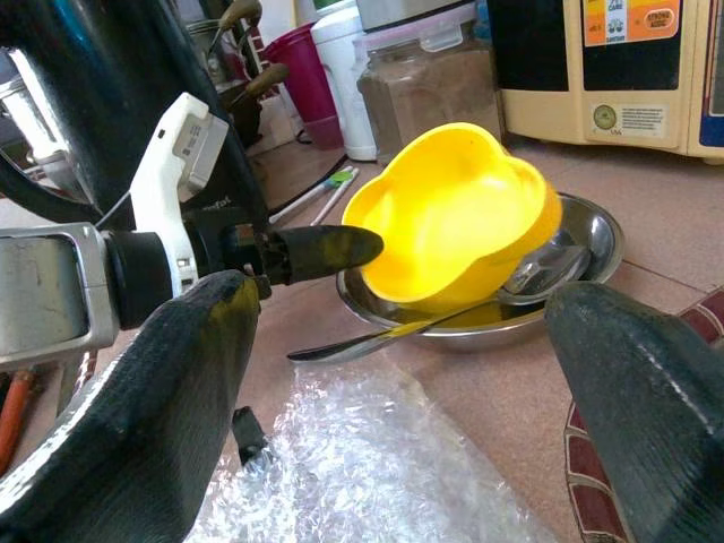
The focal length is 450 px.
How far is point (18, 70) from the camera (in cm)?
36.4
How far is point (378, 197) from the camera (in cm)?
29.2
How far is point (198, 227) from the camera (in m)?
0.213
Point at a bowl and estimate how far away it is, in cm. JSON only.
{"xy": [454, 214], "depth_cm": 27.2}
